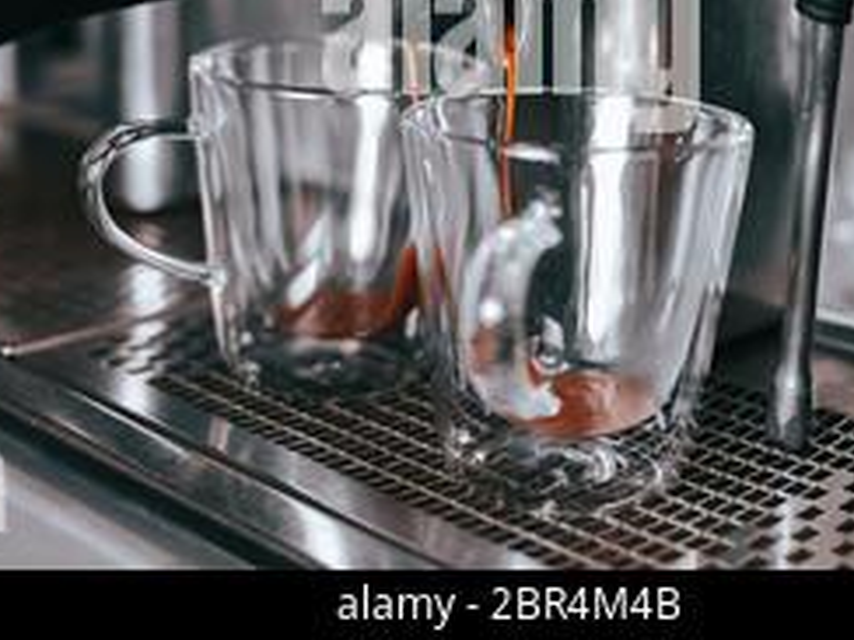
estimated width of the glass cup at (572, 281) ... 6.1 cm.
estimated depth of the glass cup at (572, 281) ... 55.0 cm.
